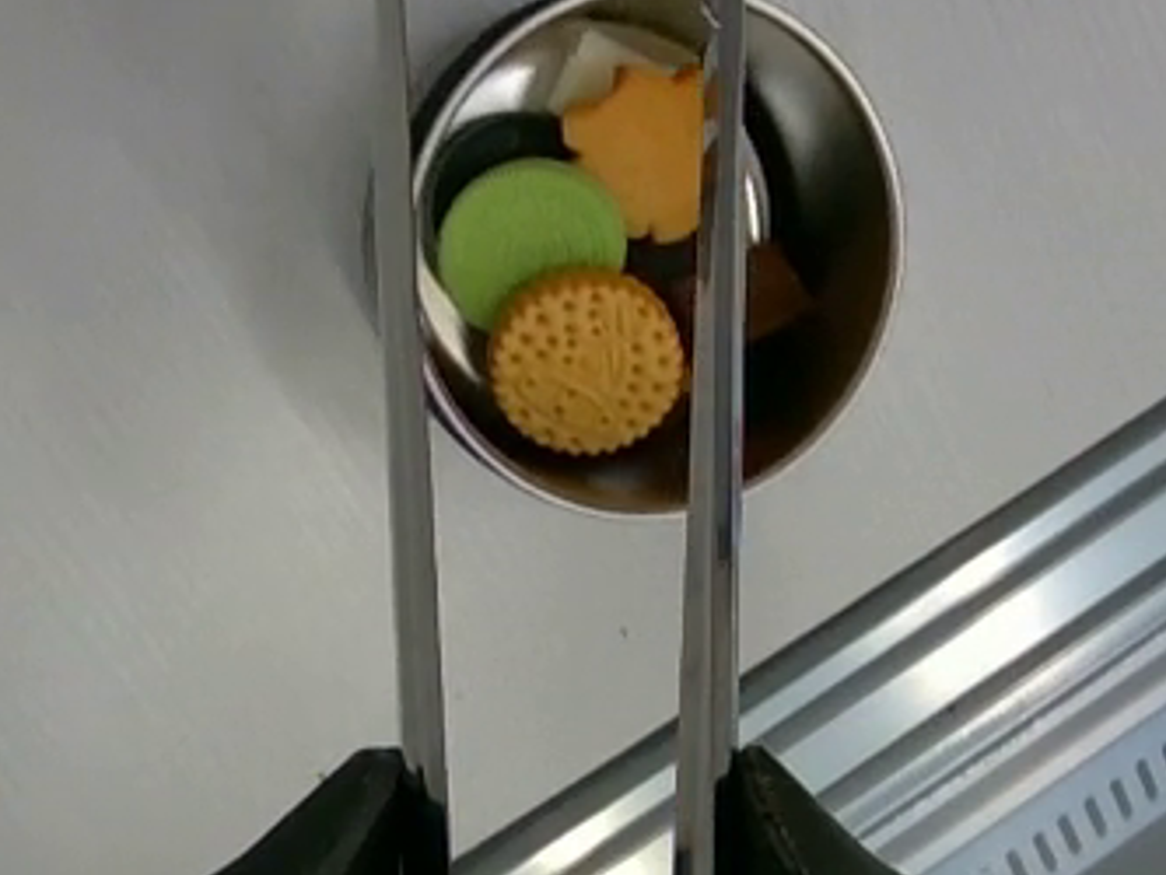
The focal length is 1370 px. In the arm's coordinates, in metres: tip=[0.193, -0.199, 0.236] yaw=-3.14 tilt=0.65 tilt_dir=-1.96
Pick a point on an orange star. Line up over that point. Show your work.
Orange star: at (642, 141)
Going straight down, the gripper lands at: (330, 451)
Offset right in the picture ≈ 0.073 m
Offset up in the picture ≈ 0.076 m
Picture right, in the arm's axes = (cos(yaw), sin(yaw)) = (cos(-3.14), sin(-3.14)) = (-1.000, -0.002)
Picture up, in the arm's axes = (-sin(yaw), cos(yaw)) = (0.002, -1.000)
Move = offset right × picture right + offset up × picture up = 0.073 × (-1.000, -0.002) + 0.076 × (0.002, -1.000) = (-0.073, -0.076) m
Goal = tip + move = (0.193, -0.199) + (-0.073, -0.076) = (0.120, -0.275) m
Length of the move = √((-0.073)² + (-0.076)²) = 0.105 m
Lined up already (within 0.02 m)? 0.105 ≥ 0.02, so no
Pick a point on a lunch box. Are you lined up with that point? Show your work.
Lunch box: at (835, 183)
Going straight down, the gripper lands at: (330, 451)
Offset right in the picture ≈ 0.118 m
Offset up in the picture ≈ 0.066 m
Picture right, in the arm's axes = (cos(yaw), sin(yaw)) = (cos(-3.14), sin(-3.14)) = (-1.000, -0.002)
Picture up, in the arm's axes = (-sin(yaw), cos(yaw)) = (0.002, -1.000)
Move = offset right × picture right + offset up × picture up = 0.118 × (-1.000, -0.002) + 0.066 × (0.002, -1.000) = (-0.118, -0.066) m
Goal = tip + move = (0.193, -0.199) + (-0.118, -0.066) = (0.075, -0.265) m
Length of the move = √((-0.118)² + (-0.066)²) = 0.135 m
Lined up (within 0.02 m)? 0.135 ≥ 0.02, so no
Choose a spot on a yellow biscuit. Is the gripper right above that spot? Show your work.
Yellow biscuit: at (586, 362)
Going straight down, the gripper lands at: (330, 451)
Offset right in the picture ≈ 0.059 m
Offset up in the picture ≈ 0.025 m
Picture right, in the arm's axes = (cos(yaw), sin(yaw)) = (cos(-3.14), sin(-3.14)) = (-1.000, -0.002)
Picture up, in the arm's axes = (-sin(yaw), cos(yaw)) = (0.002, -1.000)
Move = offset right × picture right + offset up × picture up = 0.059 × (-1.000, -0.002) + 0.025 × (0.002, -1.000) = (-0.059, -0.025) m
Goal = tip + move = (0.193, -0.199) + (-0.059, -0.025) = (0.134, -0.224) m
Length of the move = √((-0.059)² + (-0.025)²) = 0.064 m
Lined up (within 0.02 m)? 0.064 ≥ 0.02, so no
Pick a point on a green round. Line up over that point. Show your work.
Green round: at (530, 236)
Going straight down, the gripper lands at: (330, 451)
Offset right in the picture ≈ 0.046 m
Offset up in the picture ≈ 0.054 m
Picture right, in the arm's axes = (cos(yaw), sin(yaw)) = (cos(-3.14), sin(-3.14)) = (-1.000, -0.002)
Picture up, in the arm's axes = (-sin(yaw), cos(yaw)) = (0.002, -1.000)
Move = offset right × picture right + offset up × picture up = 0.046 × (-1.000, -0.002) + 0.054 × (0.002, -1.000) = (-0.046, -0.054) m
Goal = tip + move = (0.193, -0.199) + (-0.046, -0.054) = (0.147, -0.253) m
Length of the move = √((-0.046)² + (-0.054)²) = 0.071 m
Lined up already (within 0.02 m)? 0.071 ≥ 0.02, so no
